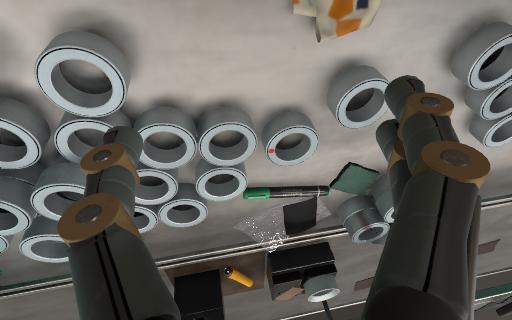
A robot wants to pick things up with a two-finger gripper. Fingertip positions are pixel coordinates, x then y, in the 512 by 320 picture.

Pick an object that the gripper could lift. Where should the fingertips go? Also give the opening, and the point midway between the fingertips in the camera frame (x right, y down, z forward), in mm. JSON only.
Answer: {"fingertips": [[255, 149], [320, 122]], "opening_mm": 89, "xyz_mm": [40, -30, 354]}

